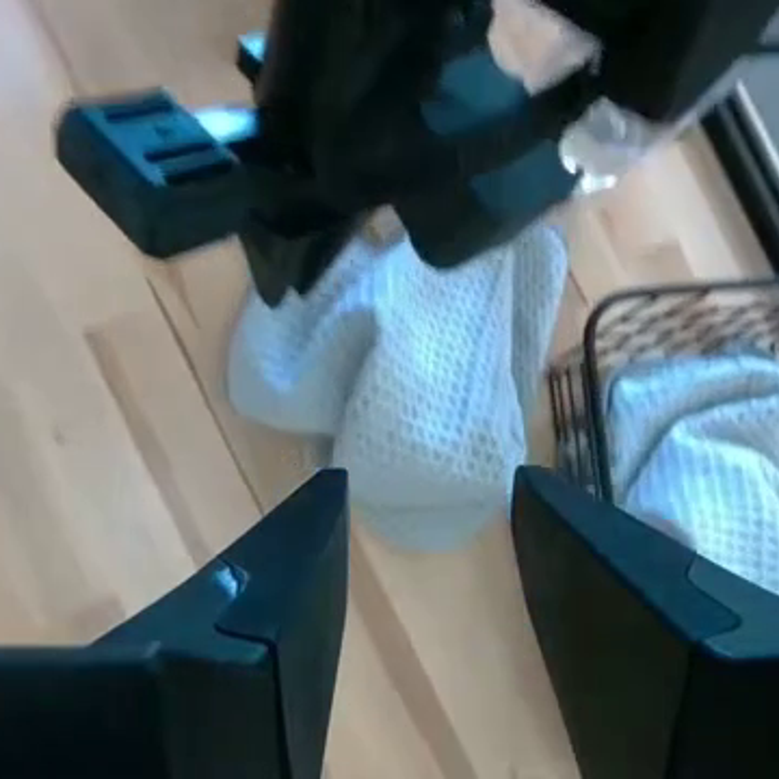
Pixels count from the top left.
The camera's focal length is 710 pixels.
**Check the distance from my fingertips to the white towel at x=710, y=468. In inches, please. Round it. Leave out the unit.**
12

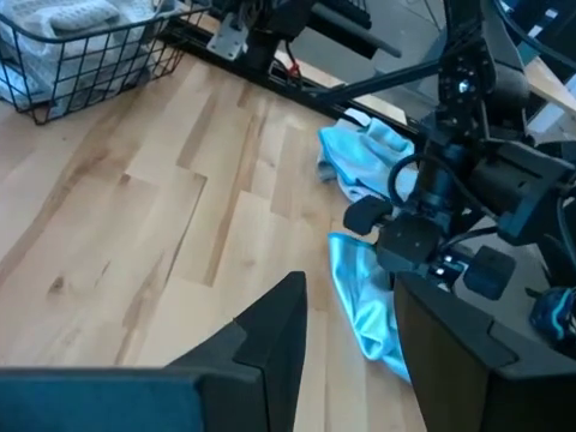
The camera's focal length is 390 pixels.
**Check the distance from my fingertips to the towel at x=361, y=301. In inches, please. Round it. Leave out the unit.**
13

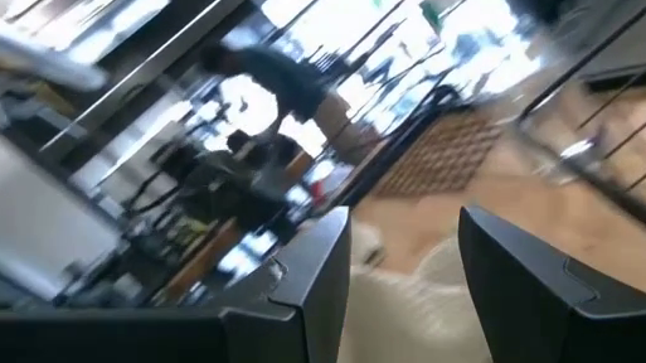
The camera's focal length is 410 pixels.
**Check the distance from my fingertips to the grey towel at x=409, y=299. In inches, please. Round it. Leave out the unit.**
8

